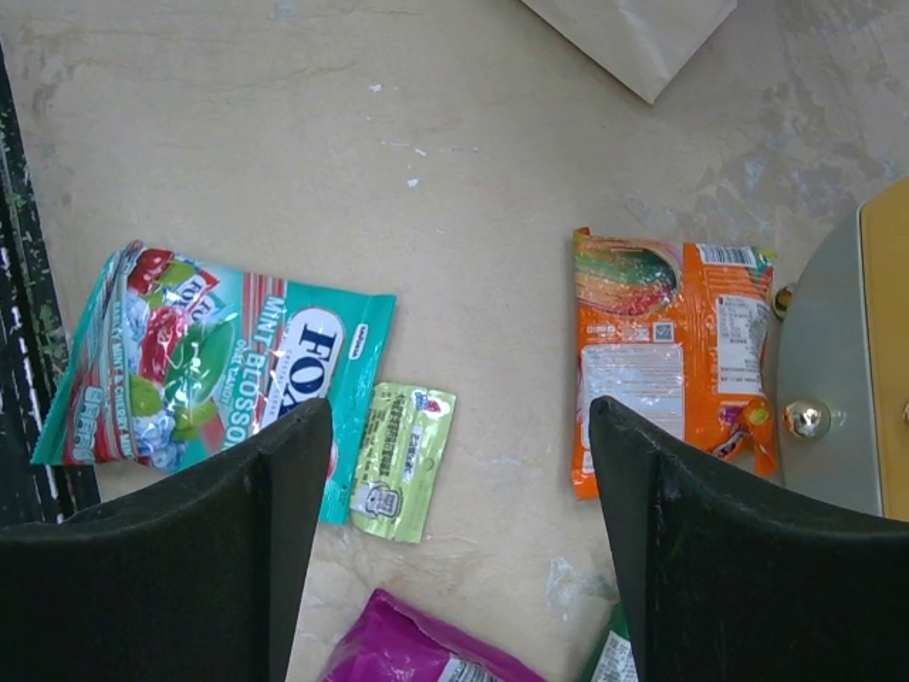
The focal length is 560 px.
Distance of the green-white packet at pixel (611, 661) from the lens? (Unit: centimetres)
Its depth is about 30.4 cm.
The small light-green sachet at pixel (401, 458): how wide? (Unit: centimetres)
Close to 4.6 cm.
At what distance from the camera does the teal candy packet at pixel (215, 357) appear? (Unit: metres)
Roughly 0.307 m from the viewpoint.
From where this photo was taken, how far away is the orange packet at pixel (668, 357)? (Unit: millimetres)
It's about 328 mm away.
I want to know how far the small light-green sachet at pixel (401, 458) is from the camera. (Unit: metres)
Around 0.328 m.
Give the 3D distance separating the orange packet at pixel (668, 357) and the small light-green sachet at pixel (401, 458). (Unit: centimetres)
Just about 16.8 cm.
